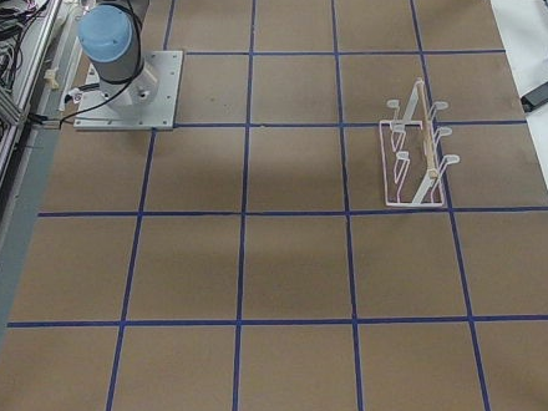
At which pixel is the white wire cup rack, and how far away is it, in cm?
(414, 168), 111.5 cm
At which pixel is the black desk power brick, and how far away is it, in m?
(543, 92), 1.292 m
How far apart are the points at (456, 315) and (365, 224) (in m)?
0.26
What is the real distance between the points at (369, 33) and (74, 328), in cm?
104.8
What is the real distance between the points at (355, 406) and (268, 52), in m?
0.89
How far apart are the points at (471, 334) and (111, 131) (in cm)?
95.6
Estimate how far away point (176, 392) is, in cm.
88.5
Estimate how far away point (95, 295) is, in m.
0.97
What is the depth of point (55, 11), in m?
2.29
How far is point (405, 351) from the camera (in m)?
0.91
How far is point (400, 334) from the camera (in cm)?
93.0
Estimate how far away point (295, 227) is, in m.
1.05
